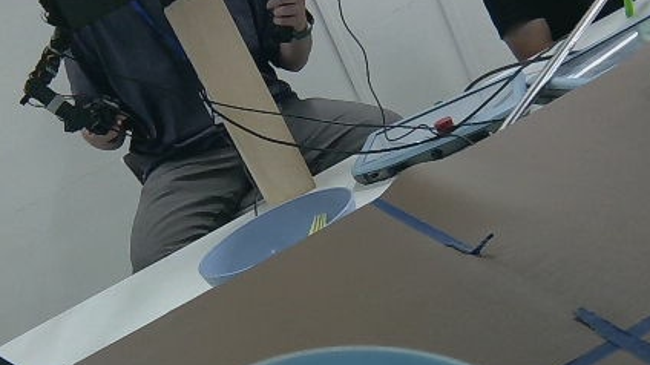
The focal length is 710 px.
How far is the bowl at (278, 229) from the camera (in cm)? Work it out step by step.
Physical size: about 19.8 cm
Opposite edges: (199, 271), (349, 190)
Size in pixels = sqrt((349 - 199)^2 + (271 - 190)^2) = 170 px
Distance from the camera = focal length * physical size / size in pixels = 710 * 19.8 / 170 = 82.7 cm
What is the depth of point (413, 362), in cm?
18.9
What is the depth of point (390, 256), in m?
0.570
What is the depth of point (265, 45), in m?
1.664
